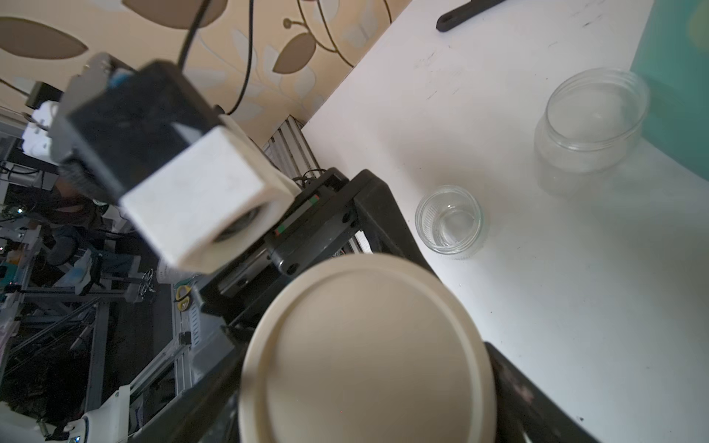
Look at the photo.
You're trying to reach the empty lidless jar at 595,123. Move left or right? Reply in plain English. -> Relative to the gripper, the empty lidless jar at 595,123 is on the right.
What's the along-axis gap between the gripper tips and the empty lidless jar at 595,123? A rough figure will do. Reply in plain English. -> Only counting the approach direction, the empty lidless jar at 595,123 is forward of the fingertip plane by 0.14 meters.
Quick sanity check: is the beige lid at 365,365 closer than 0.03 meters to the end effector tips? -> yes
